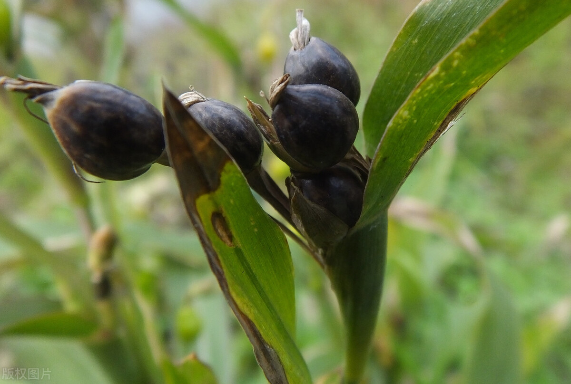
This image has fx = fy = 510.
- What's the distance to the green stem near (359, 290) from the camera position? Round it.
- Approx. 5cm.
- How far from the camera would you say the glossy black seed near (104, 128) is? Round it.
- Approx. 4cm.
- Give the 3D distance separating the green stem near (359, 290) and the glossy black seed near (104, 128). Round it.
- Approx. 3cm.
